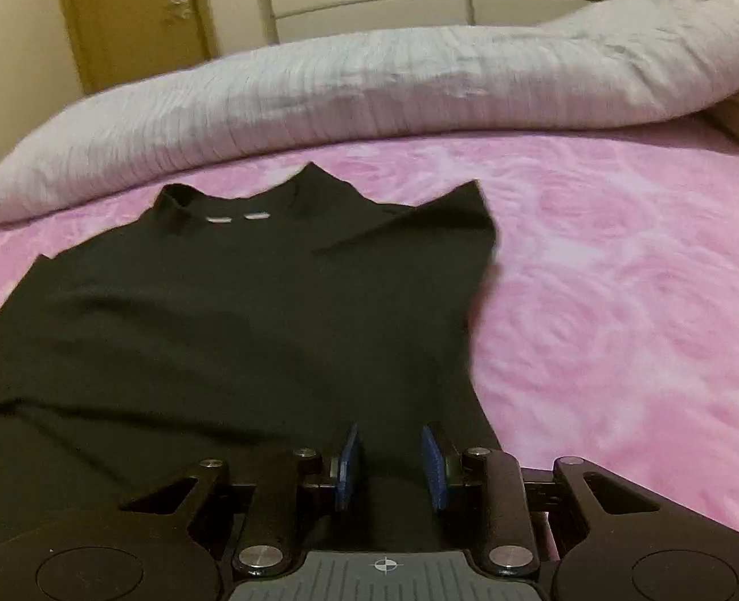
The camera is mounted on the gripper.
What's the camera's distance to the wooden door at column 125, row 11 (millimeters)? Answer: 1484 millimeters
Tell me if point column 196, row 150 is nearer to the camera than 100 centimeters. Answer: Yes
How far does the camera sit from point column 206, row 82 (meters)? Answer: 0.511 meters
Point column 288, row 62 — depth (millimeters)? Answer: 483 millimeters
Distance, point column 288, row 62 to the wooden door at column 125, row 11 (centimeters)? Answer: 188.3 centimeters
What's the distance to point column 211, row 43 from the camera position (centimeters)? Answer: 162.2 centimeters
